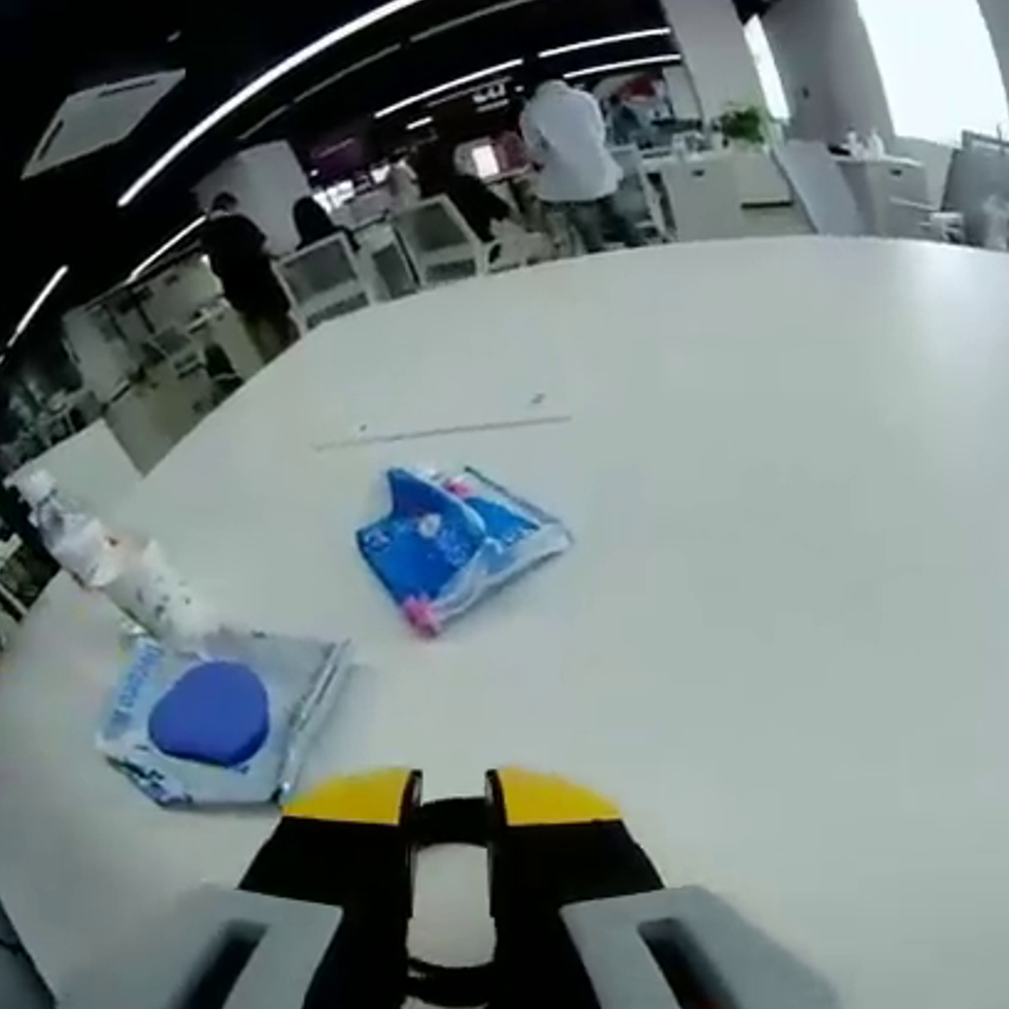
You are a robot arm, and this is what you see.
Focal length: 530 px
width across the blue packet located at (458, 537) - 111mm
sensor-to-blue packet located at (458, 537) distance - 326mm
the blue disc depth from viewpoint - 296mm
